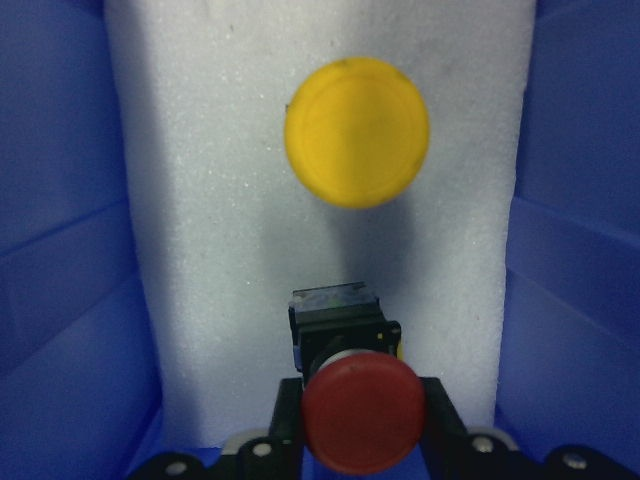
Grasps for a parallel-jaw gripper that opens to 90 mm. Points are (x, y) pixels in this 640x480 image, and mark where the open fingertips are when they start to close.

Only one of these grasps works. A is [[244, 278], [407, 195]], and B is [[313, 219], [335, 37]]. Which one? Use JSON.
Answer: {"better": "B", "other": "slips"}

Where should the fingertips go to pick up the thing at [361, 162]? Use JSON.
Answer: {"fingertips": [[332, 228], [362, 33]]}

